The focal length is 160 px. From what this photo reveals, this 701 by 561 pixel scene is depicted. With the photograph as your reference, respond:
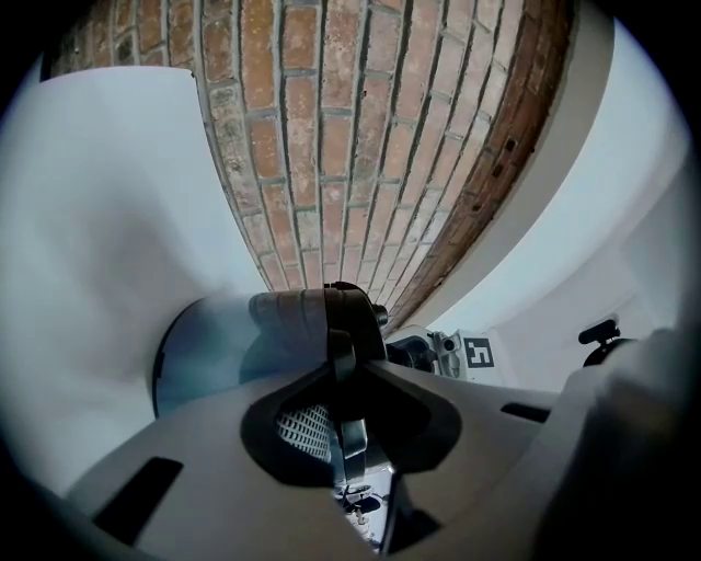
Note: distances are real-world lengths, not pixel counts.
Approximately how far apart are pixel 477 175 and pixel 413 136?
0.20 metres

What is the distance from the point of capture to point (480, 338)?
0.721 ft

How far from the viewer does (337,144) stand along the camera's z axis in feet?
0.77

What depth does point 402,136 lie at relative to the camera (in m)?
0.23

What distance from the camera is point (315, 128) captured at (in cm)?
20.7

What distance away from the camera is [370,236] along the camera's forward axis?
1.363ft

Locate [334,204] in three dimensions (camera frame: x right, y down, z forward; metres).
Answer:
(-0.021, -0.161, 0.328)

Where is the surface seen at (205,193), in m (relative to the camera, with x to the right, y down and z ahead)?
(-0.217, -0.137, 0.195)

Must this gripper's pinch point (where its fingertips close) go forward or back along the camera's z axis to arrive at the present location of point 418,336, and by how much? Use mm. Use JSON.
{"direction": "forward", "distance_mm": 136}

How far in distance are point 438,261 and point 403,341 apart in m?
0.42

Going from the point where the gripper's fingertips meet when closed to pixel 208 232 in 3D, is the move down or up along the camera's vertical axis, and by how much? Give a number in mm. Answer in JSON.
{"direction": "up", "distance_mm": 128}

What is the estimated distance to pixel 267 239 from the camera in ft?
1.21

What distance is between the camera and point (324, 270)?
0.50 m

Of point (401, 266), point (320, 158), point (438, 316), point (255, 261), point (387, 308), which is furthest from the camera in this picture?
point (387, 308)

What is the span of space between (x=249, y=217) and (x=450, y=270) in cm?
69.8

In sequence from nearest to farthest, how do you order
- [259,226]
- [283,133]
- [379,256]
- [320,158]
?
[283,133] < [320,158] < [259,226] < [379,256]

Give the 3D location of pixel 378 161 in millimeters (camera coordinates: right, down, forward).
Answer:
(63, -223, 266)

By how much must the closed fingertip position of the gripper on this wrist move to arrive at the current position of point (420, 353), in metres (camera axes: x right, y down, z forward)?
(0.115, 0.065, 0.134)

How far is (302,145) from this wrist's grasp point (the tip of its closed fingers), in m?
0.31

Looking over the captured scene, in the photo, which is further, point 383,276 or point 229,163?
point 383,276

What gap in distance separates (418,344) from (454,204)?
0.36 metres

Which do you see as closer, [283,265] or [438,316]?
[283,265]

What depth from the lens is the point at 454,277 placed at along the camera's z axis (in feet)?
1.81

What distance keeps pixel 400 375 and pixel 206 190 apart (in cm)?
33.5

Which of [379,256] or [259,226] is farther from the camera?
[379,256]

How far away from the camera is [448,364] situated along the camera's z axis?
0.22 meters

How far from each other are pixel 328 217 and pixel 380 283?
34.1cm
